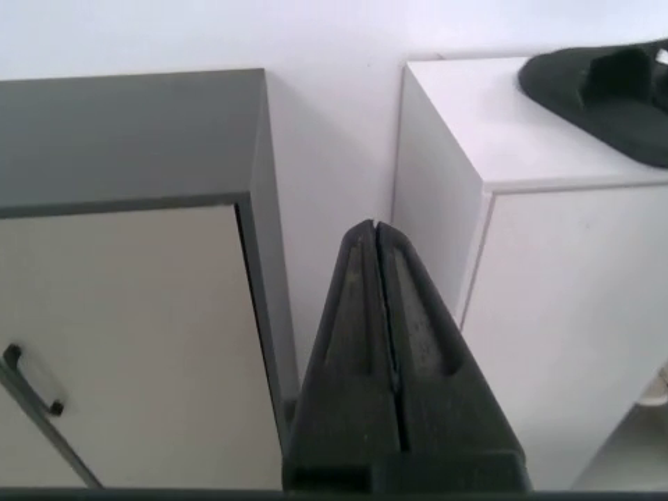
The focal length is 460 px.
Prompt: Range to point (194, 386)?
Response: Along the camera's viewing axis, point (194, 386) is 46 centimetres out.

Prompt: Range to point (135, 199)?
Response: Along the camera's viewing axis, point (135, 199) is 32 centimetres out.

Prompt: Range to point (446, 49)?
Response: Along the camera's viewing axis, point (446, 49) is 54 centimetres out.

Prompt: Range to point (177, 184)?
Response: Along the camera's viewing axis, point (177, 184) is 33 centimetres out.

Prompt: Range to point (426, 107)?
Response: Along the camera's viewing axis, point (426, 107) is 46 centimetres out.

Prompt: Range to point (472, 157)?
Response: Along the camera's viewing axis, point (472, 157) is 36 centimetres out.

